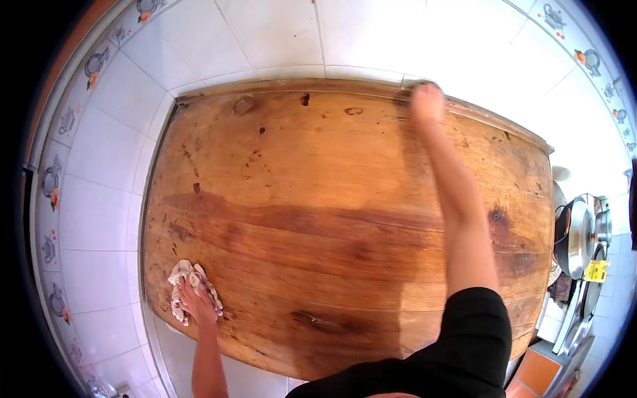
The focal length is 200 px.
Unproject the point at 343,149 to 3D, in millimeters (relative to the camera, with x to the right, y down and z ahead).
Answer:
(20, -127, 462)

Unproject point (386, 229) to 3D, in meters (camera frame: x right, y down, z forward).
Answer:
(0.111, 0.055, 0.432)

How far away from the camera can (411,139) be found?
18.26 inches

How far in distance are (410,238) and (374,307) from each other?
17.5cm

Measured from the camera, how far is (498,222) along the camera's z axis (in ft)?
1.364

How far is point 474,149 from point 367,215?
0.361 metres

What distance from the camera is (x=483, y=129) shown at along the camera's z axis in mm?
458

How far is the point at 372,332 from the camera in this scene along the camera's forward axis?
397mm

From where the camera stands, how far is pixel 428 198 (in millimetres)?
440

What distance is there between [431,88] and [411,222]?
0.325m

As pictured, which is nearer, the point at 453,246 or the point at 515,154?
the point at 453,246

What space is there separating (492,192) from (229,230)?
69.4cm

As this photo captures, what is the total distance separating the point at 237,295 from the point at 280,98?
529 mm

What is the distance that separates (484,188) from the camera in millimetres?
434

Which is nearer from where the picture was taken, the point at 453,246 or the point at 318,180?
the point at 453,246

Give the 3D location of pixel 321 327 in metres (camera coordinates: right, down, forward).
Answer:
(-0.031, 0.281, 0.404)

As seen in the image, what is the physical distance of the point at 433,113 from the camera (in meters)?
0.379

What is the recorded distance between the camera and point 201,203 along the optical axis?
18.20 inches

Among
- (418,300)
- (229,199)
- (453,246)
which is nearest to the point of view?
(453,246)

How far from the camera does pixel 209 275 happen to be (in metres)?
0.437

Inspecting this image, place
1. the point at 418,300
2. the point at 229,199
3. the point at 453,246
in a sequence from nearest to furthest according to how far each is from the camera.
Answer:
the point at 453,246
the point at 418,300
the point at 229,199

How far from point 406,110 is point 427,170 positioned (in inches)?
6.77
